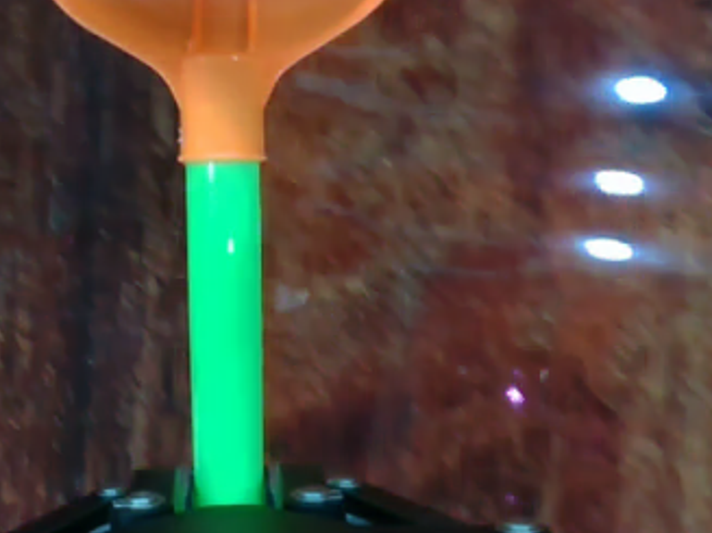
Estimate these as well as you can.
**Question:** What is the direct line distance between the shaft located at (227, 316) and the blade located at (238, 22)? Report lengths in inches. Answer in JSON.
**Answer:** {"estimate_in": 2.0}

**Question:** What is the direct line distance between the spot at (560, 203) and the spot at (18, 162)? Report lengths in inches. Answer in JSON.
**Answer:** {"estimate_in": 7.1}

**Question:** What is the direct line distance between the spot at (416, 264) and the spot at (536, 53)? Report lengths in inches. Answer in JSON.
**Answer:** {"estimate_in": 3.1}

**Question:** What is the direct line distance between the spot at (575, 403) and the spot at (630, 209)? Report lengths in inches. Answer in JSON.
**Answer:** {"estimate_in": 2.7}

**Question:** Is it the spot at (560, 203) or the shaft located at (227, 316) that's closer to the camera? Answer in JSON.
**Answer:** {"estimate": "shaft located at (227, 316)"}

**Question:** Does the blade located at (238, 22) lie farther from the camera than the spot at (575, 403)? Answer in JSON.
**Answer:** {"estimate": false}

